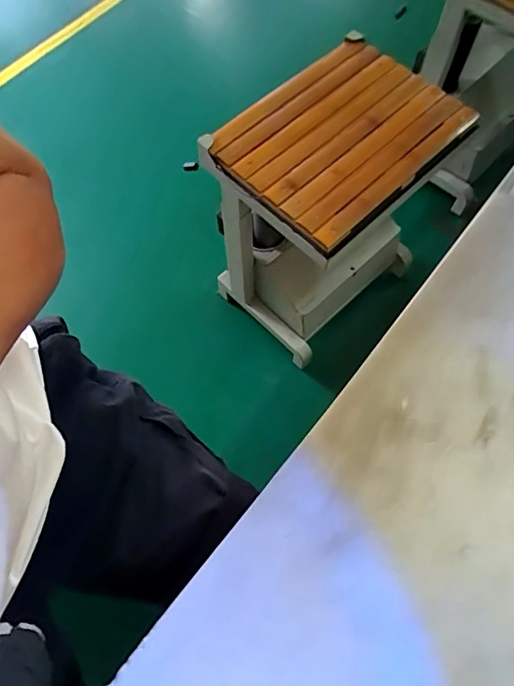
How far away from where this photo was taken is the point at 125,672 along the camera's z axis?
0.285 meters

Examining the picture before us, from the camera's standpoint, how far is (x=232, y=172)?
0.754 meters

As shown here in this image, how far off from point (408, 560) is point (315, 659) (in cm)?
7.8

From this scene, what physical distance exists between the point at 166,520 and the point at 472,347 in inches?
12.20

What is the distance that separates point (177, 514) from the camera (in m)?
0.463

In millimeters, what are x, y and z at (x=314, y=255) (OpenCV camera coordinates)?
(86, -132, 735)

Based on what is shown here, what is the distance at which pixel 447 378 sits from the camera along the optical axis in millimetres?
341

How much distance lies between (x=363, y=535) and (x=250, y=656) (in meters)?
0.096

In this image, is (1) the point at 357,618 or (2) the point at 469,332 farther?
(2) the point at 469,332

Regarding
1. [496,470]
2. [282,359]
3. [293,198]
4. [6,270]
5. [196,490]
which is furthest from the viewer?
[282,359]

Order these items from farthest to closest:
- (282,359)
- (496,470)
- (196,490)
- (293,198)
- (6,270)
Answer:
(282,359) > (293,198) > (196,490) > (496,470) > (6,270)

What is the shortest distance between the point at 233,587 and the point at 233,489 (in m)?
0.238

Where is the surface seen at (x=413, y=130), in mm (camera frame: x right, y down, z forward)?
(266, -361, 837)

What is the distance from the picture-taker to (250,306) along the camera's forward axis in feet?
3.721

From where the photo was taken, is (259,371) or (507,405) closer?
(507,405)

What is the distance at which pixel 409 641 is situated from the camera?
28.1cm

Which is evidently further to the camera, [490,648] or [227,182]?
[227,182]

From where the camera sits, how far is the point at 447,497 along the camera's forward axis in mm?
312

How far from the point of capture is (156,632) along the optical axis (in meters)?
0.292

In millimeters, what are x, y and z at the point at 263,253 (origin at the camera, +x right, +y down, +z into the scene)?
(14, -183, 1002)

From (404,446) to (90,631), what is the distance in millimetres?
426

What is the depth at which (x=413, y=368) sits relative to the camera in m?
0.344

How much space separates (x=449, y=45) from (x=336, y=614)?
1.128m
